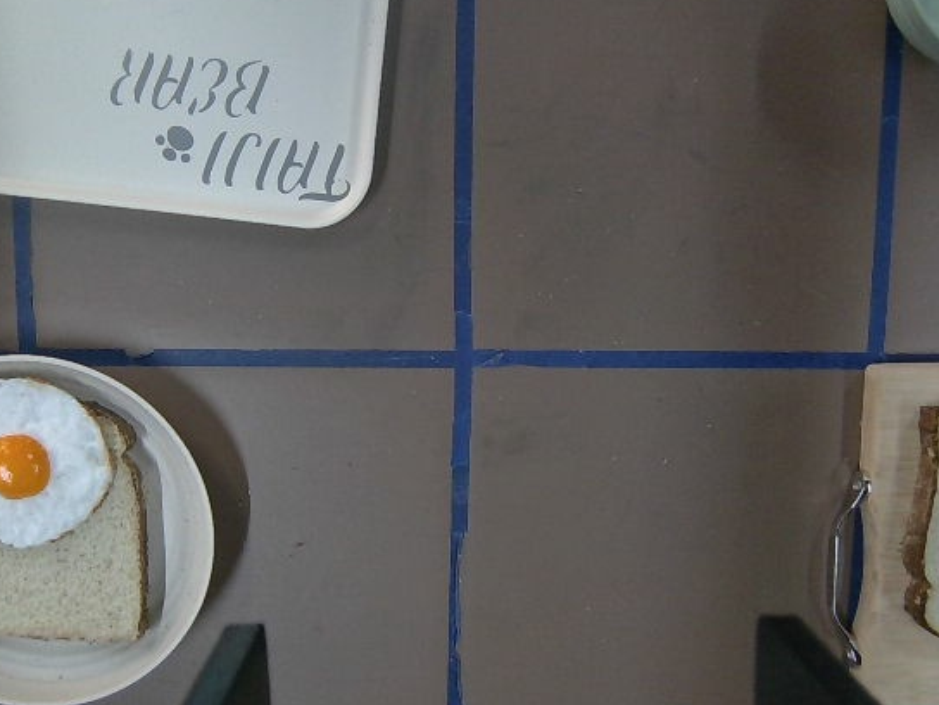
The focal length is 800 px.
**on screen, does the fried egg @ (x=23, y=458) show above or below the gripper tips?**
Above

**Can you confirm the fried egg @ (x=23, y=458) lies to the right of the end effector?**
Nope

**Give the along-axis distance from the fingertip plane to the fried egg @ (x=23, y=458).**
10 in

